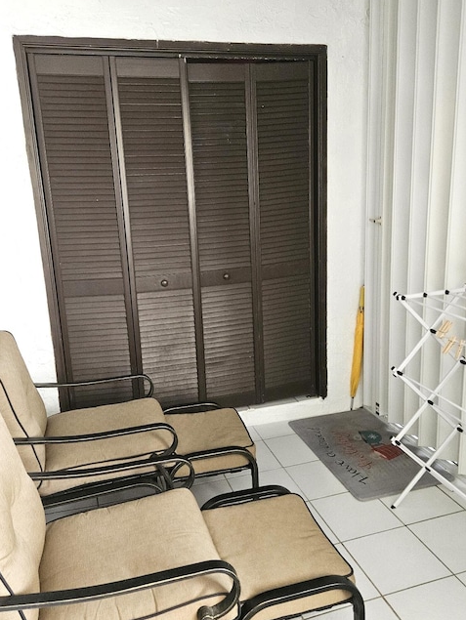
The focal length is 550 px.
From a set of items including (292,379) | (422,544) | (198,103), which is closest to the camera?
(422,544)

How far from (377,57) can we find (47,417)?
2770mm

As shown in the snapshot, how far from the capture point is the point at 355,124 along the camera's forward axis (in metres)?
3.43

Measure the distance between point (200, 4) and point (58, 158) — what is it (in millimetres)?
1139

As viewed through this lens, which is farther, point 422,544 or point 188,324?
point 188,324

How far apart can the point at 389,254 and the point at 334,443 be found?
47.7 inches

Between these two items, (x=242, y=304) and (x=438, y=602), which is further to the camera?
(x=242, y=304)

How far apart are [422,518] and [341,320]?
4.64 feet

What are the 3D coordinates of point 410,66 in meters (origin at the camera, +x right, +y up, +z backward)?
(0.97, 1.33, -3.00)

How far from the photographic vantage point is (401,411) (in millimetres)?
3462

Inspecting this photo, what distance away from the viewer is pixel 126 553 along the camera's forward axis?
1.82m

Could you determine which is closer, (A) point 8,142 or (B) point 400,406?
(A) point 8,142

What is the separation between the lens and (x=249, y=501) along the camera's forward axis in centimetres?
223

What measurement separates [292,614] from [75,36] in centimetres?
280

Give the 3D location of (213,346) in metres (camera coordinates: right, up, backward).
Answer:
(-0.12, -0.23, -3.49)

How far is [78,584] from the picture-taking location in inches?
66.7

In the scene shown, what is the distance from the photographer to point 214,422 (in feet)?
9.57

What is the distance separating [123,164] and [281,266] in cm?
114

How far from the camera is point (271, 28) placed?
124 inches

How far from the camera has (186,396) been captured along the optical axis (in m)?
3.50

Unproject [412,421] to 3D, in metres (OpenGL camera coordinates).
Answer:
(0.85, -0.53, -2.61)

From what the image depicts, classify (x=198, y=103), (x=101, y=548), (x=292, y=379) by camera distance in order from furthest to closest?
(x=292, y=379) > (x=198, y=103) > (x=101, y=548)

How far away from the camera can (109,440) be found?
8.55 feet
